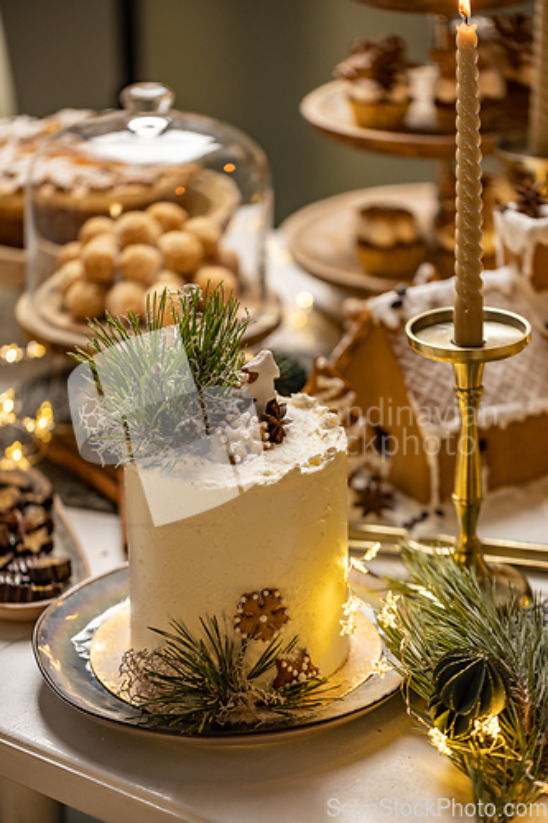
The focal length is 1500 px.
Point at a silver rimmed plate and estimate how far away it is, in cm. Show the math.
Location: (102, 703)
Edge pixels: (33, 637), (369, 710)
Apparent size = √((369 - 33)² + (710 - 637)²) = 344 px
True size ≈ 23.8 cm
Depth = focal length × true size / apparent size = 1500 × 23.8 / 344 = 103.8 cm
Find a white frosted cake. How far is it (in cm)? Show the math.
Location: (247, 544)
Edge pixels: (132, 613), (346, 471)
Apparent size = √((346 - 132)² + (613 - 471)²) = 257 px
True size ≈ 16.5 cm
Depth = focal length × true size / apparent size = 1500 × 16.5 / 257 = 96.3 cm
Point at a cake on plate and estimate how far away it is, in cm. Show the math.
Location: (221, 496)
Edge pixels: (148, 311), (297, 693)
Apparent size = √((297 - 148)² + (693 - 311)²) = 410 px
True size ≈ 26.5 cm
Depth = focal length × true size / apparent size = 1500 × 26.5 / 410 = 97.0 cm
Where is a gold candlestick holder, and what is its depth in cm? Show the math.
Location: (468, 446)
Edge pixels: (451, 308), (497, 601)
Apparent size = √((497 - 451)² + (601 - 308)²) = 297 px
True size ≈ 20.5 cm
Depth = focal length × true size / apparent size = 1500 × 20.5 / 297 = 103.5 cm
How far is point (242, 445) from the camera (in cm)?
96.3
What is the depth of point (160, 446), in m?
0.96
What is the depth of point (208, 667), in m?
0.96
